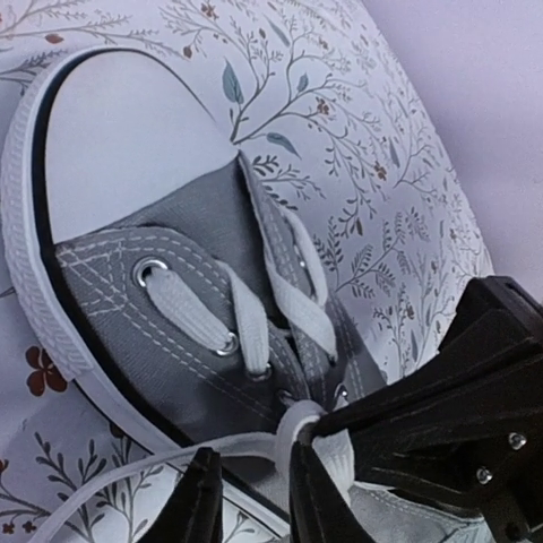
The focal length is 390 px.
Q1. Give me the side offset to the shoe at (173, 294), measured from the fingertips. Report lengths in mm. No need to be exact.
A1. 21mm left

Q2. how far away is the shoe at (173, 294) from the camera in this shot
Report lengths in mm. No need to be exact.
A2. roughly 98mm

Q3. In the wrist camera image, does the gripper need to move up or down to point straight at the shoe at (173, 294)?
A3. up

